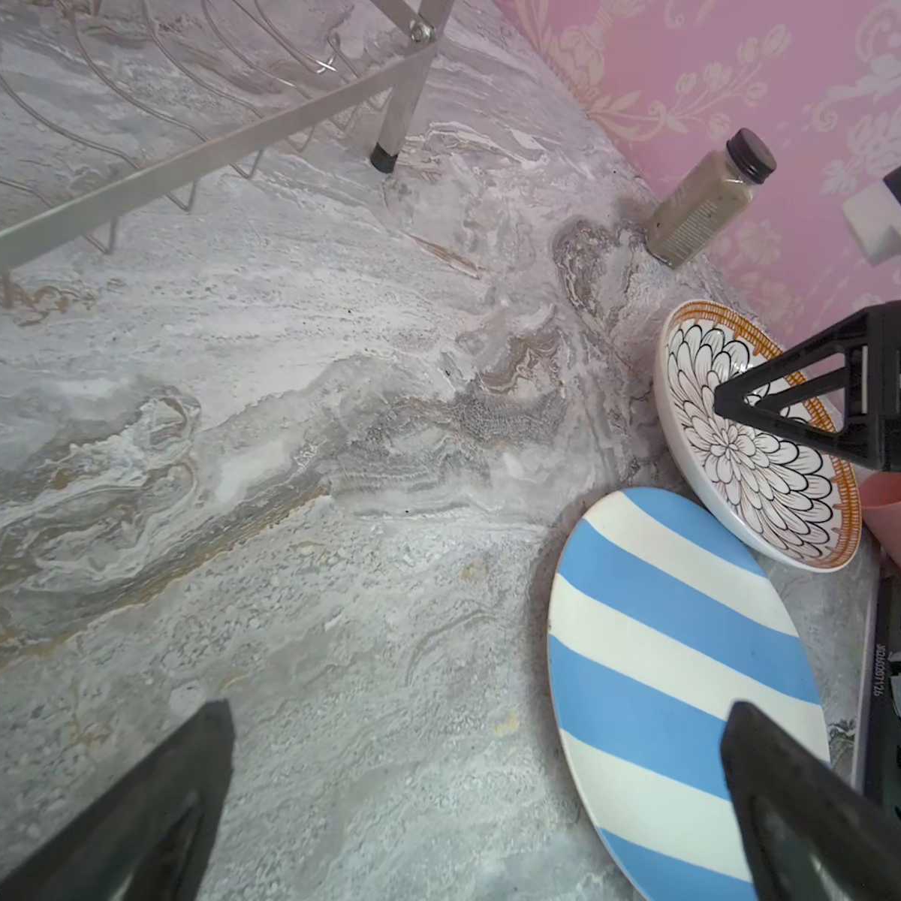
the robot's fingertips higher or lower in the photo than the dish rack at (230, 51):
lower
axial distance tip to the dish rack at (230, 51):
32cm
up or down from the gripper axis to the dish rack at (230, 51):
up
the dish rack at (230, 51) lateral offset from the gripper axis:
left 15cm
